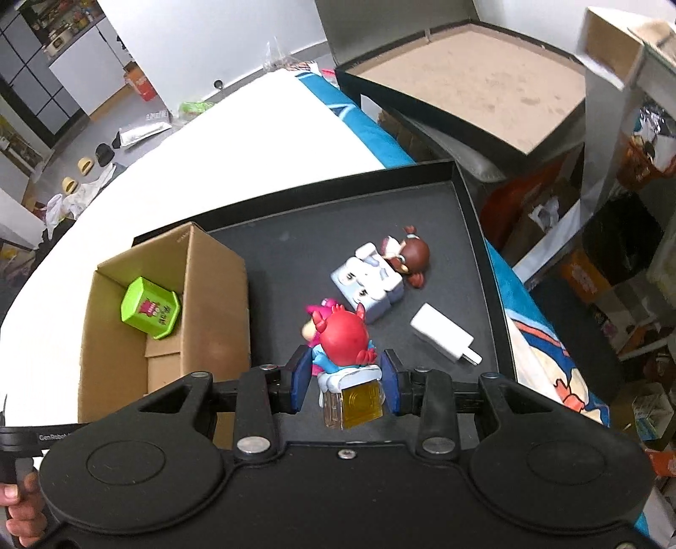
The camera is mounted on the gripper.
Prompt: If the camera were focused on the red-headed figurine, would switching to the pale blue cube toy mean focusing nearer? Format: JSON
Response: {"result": "no"}

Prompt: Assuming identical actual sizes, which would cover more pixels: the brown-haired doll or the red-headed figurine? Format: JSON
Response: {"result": "the red-headed figurine"}

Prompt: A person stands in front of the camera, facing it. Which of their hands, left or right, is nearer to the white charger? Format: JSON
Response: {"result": "left"}

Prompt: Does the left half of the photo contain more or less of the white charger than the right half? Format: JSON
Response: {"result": "less"}

